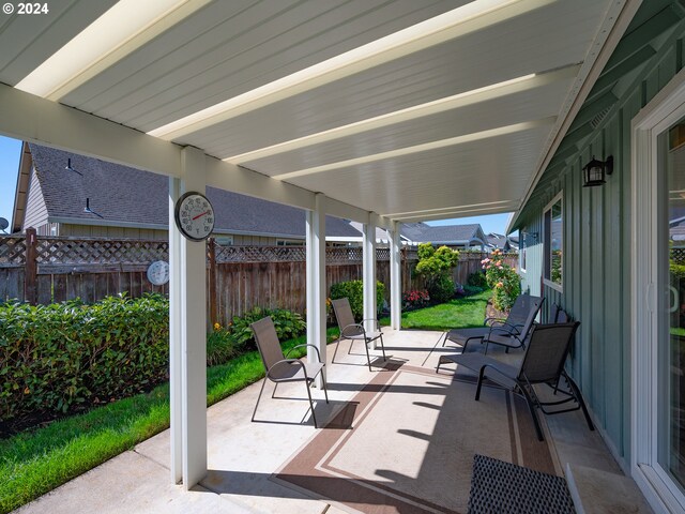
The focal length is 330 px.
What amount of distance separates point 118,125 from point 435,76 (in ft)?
6.62

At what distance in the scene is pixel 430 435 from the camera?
3104 millimetres

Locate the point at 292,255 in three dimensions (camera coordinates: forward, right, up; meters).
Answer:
(8.02, -1.21, 0.04)

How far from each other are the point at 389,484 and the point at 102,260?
226 inches

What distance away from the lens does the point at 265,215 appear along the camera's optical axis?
42.8 feet

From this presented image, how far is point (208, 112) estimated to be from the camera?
2172 millimetres

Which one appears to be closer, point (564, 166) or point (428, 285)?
point (564, 166)

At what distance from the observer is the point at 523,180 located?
14.3ft

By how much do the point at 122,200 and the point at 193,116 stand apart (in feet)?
28.8

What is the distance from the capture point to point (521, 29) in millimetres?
1453

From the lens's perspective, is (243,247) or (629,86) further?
(243,247)

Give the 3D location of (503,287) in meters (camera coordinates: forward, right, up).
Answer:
(10.09, 4.95, -0.94)

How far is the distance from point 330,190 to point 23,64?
10.2 ft

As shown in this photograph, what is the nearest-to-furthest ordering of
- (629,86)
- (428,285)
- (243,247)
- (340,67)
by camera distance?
(340,67), (629,86), (243,247), (428,285)

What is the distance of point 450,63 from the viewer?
1684 mm

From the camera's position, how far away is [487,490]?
92.7 inches

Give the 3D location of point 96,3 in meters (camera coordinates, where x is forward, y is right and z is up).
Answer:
(1.21, -0.90, 0.93)

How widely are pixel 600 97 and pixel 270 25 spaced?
241cm

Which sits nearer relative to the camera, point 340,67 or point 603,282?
point 340,67

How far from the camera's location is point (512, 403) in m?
3.79

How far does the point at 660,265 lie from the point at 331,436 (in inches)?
112

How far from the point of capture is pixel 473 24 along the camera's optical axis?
4.69 ft

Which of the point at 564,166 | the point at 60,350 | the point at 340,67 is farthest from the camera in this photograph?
the point at 564,166
